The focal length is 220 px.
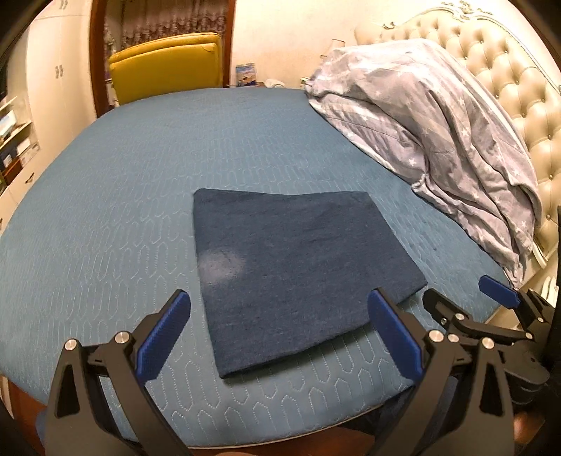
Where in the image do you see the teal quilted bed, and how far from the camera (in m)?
(123, 210), 0.389 m

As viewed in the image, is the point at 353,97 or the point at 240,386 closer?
the point at 240,386

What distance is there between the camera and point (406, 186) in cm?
59.1

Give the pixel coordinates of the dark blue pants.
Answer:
(295, 267)

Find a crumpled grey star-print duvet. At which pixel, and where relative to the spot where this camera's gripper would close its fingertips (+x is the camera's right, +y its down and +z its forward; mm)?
(438, 130), offset (468, -334, 319)

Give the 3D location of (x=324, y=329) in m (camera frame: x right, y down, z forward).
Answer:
(0.063, 0.130, 0.268)

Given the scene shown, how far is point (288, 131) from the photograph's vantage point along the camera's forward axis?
0.752 metres

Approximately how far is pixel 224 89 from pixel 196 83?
24.2 cm

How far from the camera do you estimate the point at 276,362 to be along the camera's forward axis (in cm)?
24.5

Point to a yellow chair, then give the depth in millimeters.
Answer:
(168, 67), 1030 millimeters

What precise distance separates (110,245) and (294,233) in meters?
0.358

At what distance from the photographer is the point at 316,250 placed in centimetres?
36.3

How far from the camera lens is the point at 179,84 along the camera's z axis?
1188 millimetres

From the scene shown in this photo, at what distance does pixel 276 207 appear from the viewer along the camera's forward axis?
1.362ft

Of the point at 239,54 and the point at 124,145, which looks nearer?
the point at 124,145

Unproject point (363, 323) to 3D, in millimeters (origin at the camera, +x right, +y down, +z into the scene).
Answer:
(122, 129, 274)

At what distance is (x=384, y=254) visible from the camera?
367mm

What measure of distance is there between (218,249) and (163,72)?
151.7 centimetres

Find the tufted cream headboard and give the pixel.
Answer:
(508, 70)

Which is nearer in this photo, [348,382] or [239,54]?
[348,382]

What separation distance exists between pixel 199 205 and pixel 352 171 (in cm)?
43.9

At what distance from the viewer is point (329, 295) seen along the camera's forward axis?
12.23 inches
